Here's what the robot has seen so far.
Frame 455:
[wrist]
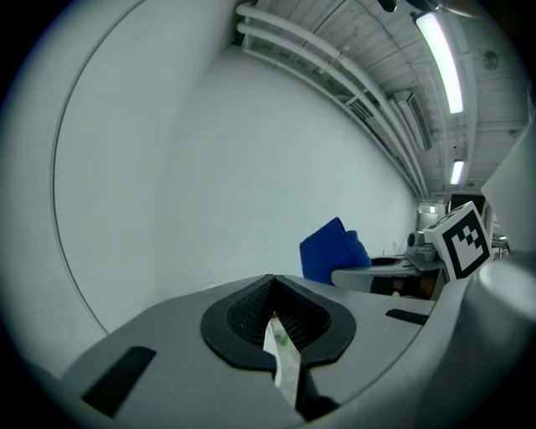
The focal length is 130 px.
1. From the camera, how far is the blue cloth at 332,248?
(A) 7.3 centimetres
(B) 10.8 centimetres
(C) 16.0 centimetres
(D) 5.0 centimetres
C
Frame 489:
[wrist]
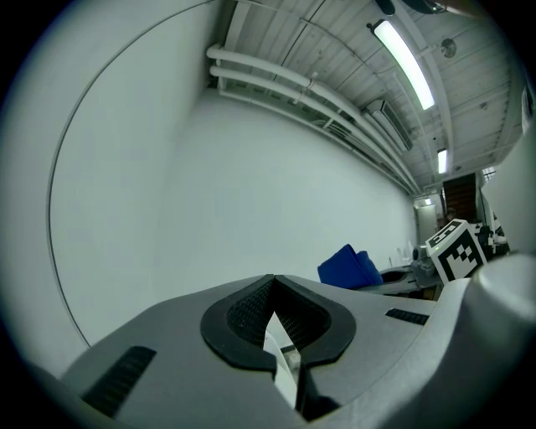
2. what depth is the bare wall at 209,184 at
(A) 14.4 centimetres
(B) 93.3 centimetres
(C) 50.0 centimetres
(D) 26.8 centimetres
B
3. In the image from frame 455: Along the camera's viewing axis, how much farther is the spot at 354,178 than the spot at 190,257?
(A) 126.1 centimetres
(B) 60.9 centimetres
B
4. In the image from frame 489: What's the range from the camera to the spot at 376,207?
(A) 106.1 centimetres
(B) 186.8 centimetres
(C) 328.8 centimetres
B
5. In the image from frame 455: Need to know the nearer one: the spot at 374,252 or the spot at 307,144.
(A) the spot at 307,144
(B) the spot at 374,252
A
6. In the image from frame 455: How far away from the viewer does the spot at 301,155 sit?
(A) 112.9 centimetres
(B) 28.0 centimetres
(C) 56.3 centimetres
A
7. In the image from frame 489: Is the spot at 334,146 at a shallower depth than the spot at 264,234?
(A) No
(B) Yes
A
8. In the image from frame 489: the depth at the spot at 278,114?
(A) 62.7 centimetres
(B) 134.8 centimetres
B
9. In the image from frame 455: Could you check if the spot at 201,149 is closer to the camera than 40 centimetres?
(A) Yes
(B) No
B
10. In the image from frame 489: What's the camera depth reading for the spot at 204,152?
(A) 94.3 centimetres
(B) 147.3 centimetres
A
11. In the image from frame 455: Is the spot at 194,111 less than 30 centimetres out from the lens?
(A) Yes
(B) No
B
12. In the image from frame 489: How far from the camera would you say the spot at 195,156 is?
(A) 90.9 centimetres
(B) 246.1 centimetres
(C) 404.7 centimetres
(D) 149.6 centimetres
A
